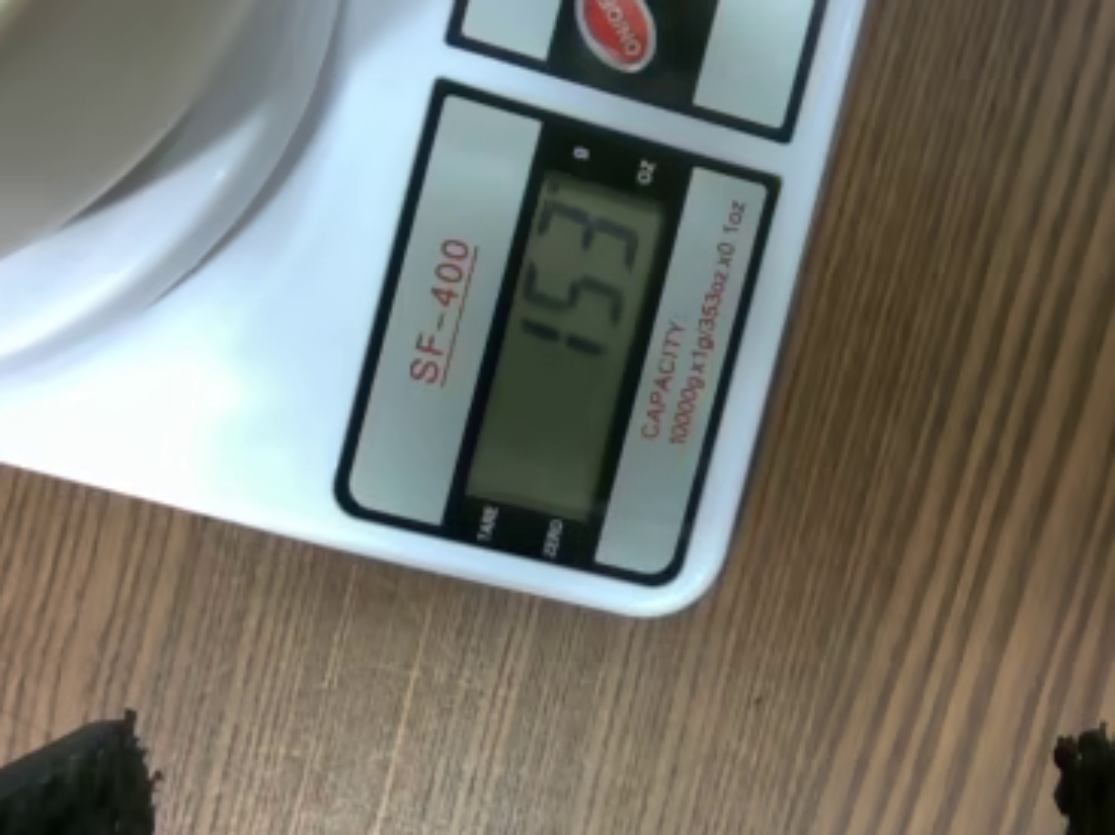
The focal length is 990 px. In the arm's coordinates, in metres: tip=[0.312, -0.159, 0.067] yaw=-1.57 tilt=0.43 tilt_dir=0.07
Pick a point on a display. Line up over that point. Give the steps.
Display: at (551, 426)
Spot straight below the gripper: (640, 613)
Error right in the picture ≈ -0.014 m
Error up in the picture ≈ 0.033 m
Picture right, in the arm's axes = (cos(yaw), sin(yaw)) = (cos(-1.57), sin(-1.57)) = (0.001, -1.000)
Picture up, in the arm's axes = (-sin(yaw), cos(yaw)) = (1.000, 0.001)
Move = error right × picture right + error up × picture up = -0.014 × (0.001, -1.000) + 0.033 × (1.000, 0.001) = (0.033, 0.014) m
New position = tip + move = (0.312, -0.159) + (0.033, 0.014) = (0.345, -0.145) m
Length of the move = √(0.033² + 0.014²) = 0.036 m
Lined up before the move (within 0.02 m)? 0.036 ≥ 0.02, so no
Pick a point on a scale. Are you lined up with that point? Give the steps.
Scale: at (396, 335)
Spot straight below the gripper: (640, 613)
Error right in the picture ≈ -0.037 m
Error up in the picture ≈ 0.047 m
Picture right, in the arm's axes = (cos(yaw), sin(yaw)) = (cos(-1.57), sin(-1.57)) = (0.001, -1.000)
Picture up, in the arm's axes = (-sin(yaw), cos(yaw)) = (1.000, 0.001)
Move = error right × picture right + error up × picture up = -0.037 × (0.001, -1.000) + 0.047 × (1.000, 0.001) = (0.047, 0.037) m
New position = tip + move = (0.312, -0.159) + (0.047, 0.037) = (0.359, -0.122) m
Length of the move = √(0.047² + 0.037²) = 0.060 m
Lined up (within 0.02 m)? 0.060 ≥ 0.02, so no
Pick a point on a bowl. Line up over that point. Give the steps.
Bowl: at (37, 98)
Spot straight below the gripper: (640, 613)
Error right in the picture ≈ -0.048 m
Error up in the picture ≈ 0.061 m
Picture right, in the arm's axes = (cos(yaw), sin(yaw)) = (cos(-1.57), sin(-1.57)) = (0.001, -1.000)
Picture up, in the arm's axes = (-sin(yaw), cos(yaw)) = (1.000, 0.001)
Move = error right × picture right + error up × picture up = -0.048 × (0.001, -1.000) + 0.061 × (1.000, 0.001) = (0.061, 0.048) m
New position = tip + move = (0.312, -0.159) + (0.061, 0.048) = (0.373, -0.111) m
Length of the move = √(0.061² + 0.048²) = 0.078 m
Lined up before the move (within 0.02 m)? 0.078 ≥ 0.02, so no
